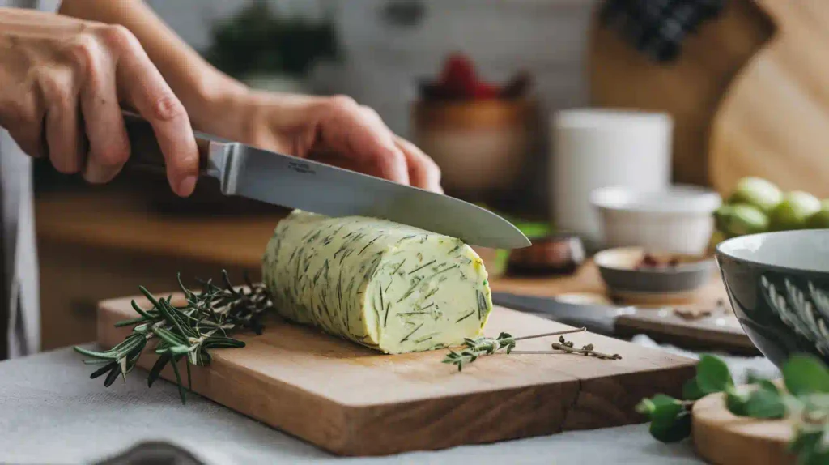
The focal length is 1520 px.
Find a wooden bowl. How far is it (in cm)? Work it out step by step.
Pixel: (477, 142)
Endpoints: (414, 136), (533, 151)
Span in pixels = sqrt((533 - 414)^2 + (151 - 136)^2) = 120 px
Physical span ≈ 11.0 cm
Distance from the camera = focal length * physical span / span in pixels = 1520 * 11.0 / 120 = 139.3 cm
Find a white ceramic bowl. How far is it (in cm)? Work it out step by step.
Pixel: (656, 218)
Endpoints: (598, 213), (713, 221)
Span in pixels = sqrt((713 - 598)^2 + (221 - 213)^2) = 115 px
Physical span ≈ 8.9 cm
Distance from the camera = focal length * physical span / span in pixels = 1520 * 8.9 / 115 = 117.6 cm
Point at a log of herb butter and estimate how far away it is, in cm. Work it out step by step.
Pixel: (376, 282)
Endpoints: (264, 257), (491, 307)
Span in pixels = sqrt((491 - 264)^2 + (307 - 257)^2) = 232 px
Physical span ≈ 12.4 cm
Distance from the camera = focal length * physical span / span in pixels = 1520 * 12.4 / 232 = 81.2 cm
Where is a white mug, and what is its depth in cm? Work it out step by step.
Pixel: (605, 159)
Endpoints: (550, 203), (665, 113)
Span in pixels = sqrt((665 - 550)^2 + (203 - 113)^2) = 146 px
Physical span ≈ 12.4 cm
Distance from the camera = focal length * physical span / span in pixels = 1520 * 12.4 / 146 = 129.1 cm
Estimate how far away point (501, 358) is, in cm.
78.3
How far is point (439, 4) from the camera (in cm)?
156.7
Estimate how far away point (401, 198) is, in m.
0.853
